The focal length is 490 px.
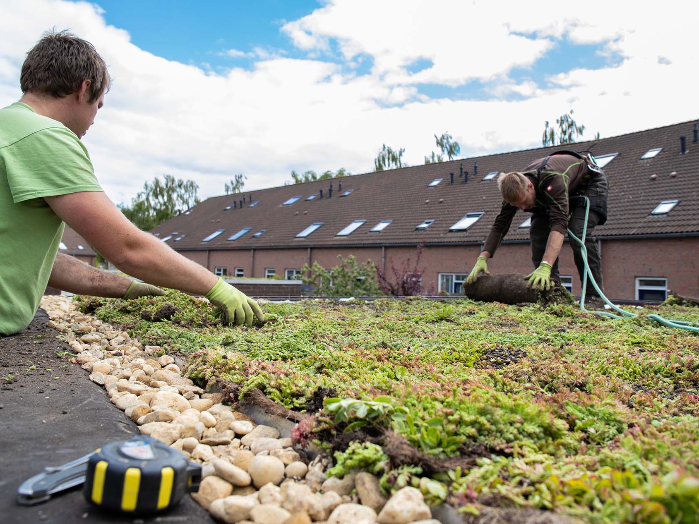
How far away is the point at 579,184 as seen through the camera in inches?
214

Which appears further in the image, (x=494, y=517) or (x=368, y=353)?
(x=368, y=353)

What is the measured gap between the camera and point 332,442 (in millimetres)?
1418

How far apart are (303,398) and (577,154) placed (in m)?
4.80

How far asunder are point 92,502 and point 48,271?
1704mm

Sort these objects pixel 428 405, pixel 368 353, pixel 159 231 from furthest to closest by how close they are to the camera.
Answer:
1. pixel 159 231
2. pixel 368 353
3. pixel 428 405

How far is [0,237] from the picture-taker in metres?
2.04

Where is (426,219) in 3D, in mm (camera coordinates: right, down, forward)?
(2688, -1495, 17221)

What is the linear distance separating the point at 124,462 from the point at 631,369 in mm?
2102

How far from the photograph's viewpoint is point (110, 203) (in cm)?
205

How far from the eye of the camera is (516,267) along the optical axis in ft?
45.4

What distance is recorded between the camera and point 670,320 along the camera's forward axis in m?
3.82

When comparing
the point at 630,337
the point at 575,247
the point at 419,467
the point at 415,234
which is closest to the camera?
the point at 419,467

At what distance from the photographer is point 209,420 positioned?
175 cm

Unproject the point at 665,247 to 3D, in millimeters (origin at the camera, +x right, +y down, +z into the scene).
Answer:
(7618, -350, 11710)

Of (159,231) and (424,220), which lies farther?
(159,231)

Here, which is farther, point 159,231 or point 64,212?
point 159,231

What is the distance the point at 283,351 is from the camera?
8.10 feet

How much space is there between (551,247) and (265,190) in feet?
80.9

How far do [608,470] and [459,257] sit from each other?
46.9 ft

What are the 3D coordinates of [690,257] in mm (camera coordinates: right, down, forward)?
(8005, -107, 11380)

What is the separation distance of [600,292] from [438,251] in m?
11.1

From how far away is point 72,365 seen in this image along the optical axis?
2252 millimetres
